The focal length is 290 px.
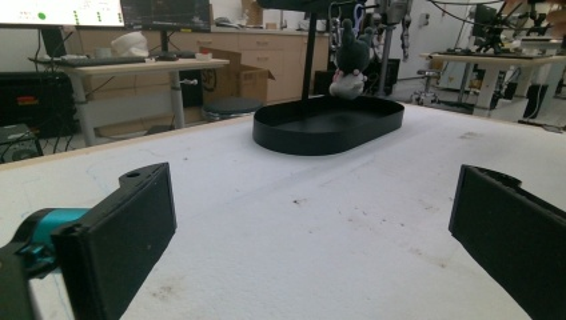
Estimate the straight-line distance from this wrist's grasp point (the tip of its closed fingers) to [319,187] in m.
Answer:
0.17

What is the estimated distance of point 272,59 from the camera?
2.89m

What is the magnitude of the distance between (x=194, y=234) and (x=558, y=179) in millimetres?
384

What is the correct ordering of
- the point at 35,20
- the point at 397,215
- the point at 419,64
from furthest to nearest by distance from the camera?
the point at 419,64, the point at 35,20, the point at 397,215

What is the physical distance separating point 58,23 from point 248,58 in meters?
1.59

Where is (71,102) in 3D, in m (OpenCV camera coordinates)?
(-1.584, -0.433, 2.147)

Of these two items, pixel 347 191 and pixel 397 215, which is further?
pixel 347 191

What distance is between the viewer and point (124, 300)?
0.07 metres

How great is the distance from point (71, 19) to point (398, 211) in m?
1.72

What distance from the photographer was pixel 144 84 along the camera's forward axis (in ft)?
6.55

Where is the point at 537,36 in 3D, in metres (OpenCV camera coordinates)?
(1.626, -0.790, 1.843)

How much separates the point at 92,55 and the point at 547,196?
2063 mm

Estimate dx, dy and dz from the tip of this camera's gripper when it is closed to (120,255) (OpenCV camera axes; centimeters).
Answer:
(-4.6, 1.4, -4.9)

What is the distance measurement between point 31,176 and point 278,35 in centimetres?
286.1

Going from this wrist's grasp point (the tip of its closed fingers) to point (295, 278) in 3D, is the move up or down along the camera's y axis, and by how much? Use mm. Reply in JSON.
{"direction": "down", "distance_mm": 65}

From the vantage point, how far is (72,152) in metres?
0.36

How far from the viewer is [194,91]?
95.11 inches

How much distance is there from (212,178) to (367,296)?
0.626 ft

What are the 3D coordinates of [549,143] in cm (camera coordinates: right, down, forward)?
(40.1, -2.5, 43.3)

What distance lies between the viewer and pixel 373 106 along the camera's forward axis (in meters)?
0.56

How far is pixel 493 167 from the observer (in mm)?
343

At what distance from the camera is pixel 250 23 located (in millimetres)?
2999

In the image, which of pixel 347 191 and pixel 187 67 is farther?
pixel 187 67

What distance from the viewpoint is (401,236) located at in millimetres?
216

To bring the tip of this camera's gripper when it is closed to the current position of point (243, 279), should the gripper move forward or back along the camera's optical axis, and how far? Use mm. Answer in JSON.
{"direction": "forward", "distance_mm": 62}

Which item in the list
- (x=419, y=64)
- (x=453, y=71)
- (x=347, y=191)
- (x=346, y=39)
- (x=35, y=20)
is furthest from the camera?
(x=419, y=64)
